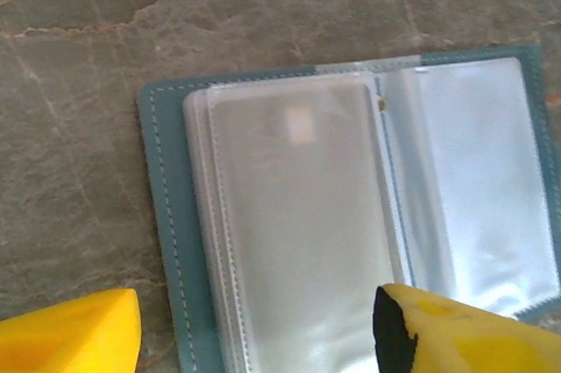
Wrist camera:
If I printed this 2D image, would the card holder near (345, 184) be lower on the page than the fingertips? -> No.
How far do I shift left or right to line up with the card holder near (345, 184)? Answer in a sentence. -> The arm's lateral step to align the jaws with the card holder near (345, 184) is 2.8cm to the right.
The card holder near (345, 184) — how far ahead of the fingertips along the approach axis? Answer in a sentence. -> Depth-wise, along the approach, the card holder near (345, 184) lies in front of the fingers by 5.4cm.
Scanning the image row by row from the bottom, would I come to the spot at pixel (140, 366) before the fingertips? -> Yes.
